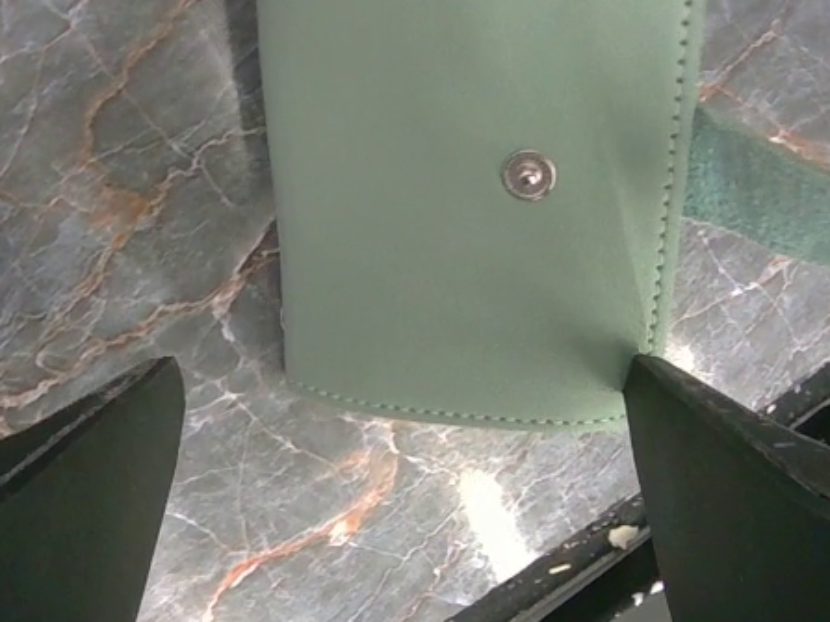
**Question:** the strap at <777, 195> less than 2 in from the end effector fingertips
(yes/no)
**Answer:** no

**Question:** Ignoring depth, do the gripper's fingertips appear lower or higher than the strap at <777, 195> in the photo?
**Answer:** lower

